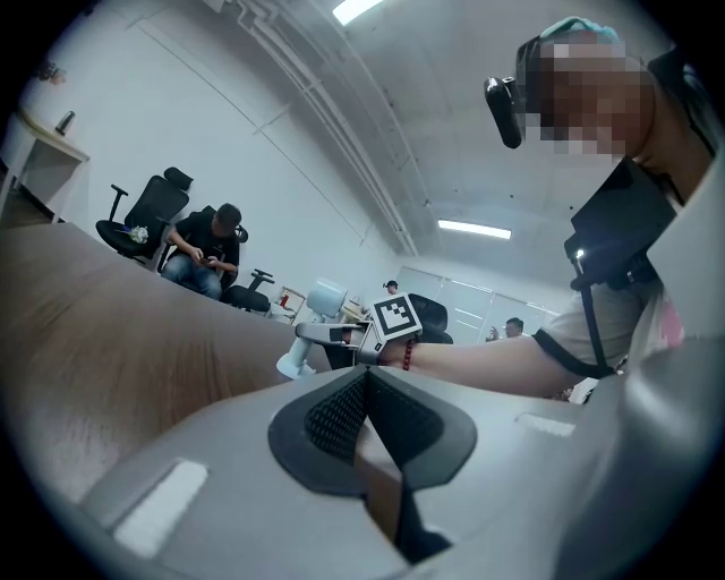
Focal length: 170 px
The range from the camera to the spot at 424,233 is 4.31 m.
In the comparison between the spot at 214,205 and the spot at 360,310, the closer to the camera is the spot at 214,205.
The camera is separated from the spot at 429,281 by 3.84 m.
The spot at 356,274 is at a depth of 3.50 m.
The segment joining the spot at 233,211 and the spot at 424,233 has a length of 4.23 m.
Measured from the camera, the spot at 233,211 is 1.02 m away.
